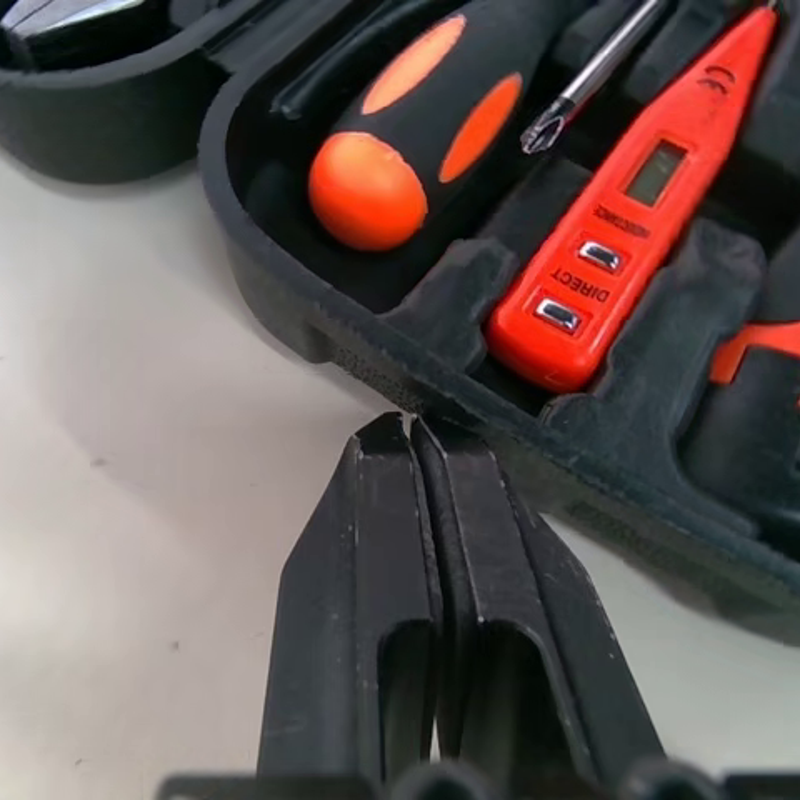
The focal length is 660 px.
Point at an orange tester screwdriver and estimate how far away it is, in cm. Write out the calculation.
Position in the image: (632, 235)
Endpoints: (601, 165), (687, 219)
Span in the image = sqrt((687 - 601)^2 + (219 - 165)^2) = 102 px
True span: about 1.7 cm
Depth = focal length * true span / span in the image = 660 * 1.7 / 102 = 11.0 cm
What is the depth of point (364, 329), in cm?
8.9
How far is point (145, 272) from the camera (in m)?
0.12
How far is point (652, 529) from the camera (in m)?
0.09
